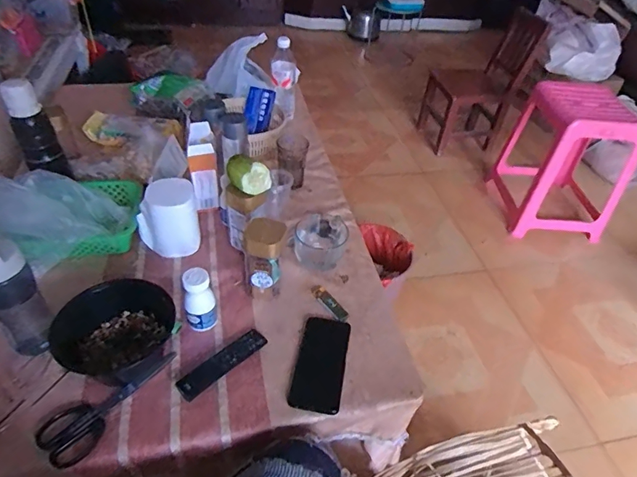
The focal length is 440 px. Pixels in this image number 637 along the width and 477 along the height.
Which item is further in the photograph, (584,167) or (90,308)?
(584,167)

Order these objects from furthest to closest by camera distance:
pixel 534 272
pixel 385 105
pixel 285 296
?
1. pixel 385 105
2. pixel 534 272
3. pixel 285 296

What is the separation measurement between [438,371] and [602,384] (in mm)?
458

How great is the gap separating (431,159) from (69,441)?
1.72 m

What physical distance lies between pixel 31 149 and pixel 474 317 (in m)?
1.22

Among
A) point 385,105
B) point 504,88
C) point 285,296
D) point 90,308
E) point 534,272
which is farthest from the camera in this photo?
point 385,105

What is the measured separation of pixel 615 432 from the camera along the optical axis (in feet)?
3.54

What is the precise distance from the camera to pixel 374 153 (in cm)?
196.4

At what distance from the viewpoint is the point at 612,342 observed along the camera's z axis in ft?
4.30

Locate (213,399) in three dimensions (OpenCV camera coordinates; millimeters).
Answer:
(-152, 233, 637)

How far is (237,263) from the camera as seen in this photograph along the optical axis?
840 millimetres

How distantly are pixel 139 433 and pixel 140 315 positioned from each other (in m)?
0.18

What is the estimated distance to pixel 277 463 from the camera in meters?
0.55

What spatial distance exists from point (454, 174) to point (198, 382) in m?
1.54

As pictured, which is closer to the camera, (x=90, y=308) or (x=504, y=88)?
(x=90, y=308)

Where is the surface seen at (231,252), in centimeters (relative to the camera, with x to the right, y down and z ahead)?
(-17.0, 2.7, 85.9)

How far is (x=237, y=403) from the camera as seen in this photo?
2.118ft

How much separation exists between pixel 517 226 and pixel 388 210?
18.74 inches

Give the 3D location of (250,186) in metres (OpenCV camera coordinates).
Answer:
(-0.118, -0.090, 0.758)

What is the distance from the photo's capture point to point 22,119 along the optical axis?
2.623ft

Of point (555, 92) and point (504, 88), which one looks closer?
point (555, 92)

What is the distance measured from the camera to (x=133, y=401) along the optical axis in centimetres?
62.9

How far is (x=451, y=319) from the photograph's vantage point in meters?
1.32
